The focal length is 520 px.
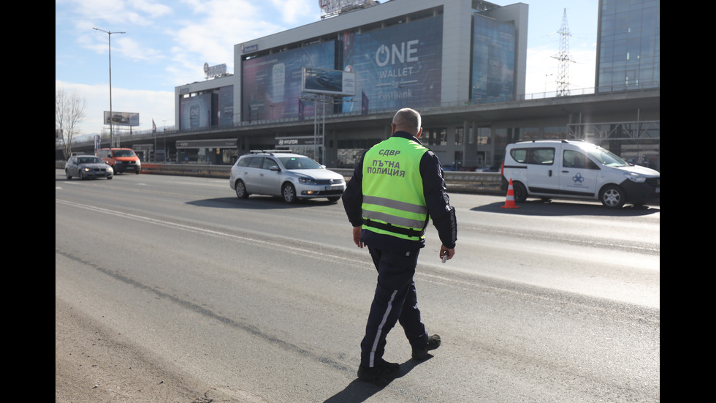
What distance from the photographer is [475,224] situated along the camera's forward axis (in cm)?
1138

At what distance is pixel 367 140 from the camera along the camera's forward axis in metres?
72.4

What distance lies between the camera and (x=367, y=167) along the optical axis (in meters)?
3.62

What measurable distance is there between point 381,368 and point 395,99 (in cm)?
7164

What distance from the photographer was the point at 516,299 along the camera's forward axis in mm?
5383

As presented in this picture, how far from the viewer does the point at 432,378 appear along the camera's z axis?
3.50 metres

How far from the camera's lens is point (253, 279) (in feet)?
20.6

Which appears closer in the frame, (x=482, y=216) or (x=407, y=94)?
(x=482, y=216)

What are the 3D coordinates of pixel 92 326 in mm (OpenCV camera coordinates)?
(-2358, 1109, 4621)

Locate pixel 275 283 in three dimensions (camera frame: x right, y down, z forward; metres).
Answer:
(-0.97, 0.96, 6.11)

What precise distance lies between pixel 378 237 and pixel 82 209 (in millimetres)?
13071

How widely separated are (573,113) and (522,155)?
1367 inches

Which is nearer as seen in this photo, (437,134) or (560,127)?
(560,127)

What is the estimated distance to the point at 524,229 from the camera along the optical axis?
1055 cm

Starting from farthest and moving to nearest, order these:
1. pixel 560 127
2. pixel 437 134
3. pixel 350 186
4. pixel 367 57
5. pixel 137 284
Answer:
pixel 367 57 > pixel 437 134 > pixel 560 127 > pixel 137 284 > pixel 350 186

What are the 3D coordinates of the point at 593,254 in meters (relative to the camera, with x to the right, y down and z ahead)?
(3.58, 0.80, 7.91)

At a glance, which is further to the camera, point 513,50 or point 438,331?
point 513,50

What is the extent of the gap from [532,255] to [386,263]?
5.00 m

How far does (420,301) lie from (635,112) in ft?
150

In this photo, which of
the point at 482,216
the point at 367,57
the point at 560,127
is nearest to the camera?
the point at 482,216

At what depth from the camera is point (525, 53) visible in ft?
240

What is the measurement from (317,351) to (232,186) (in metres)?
14.3

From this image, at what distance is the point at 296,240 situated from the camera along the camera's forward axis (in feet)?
29.8
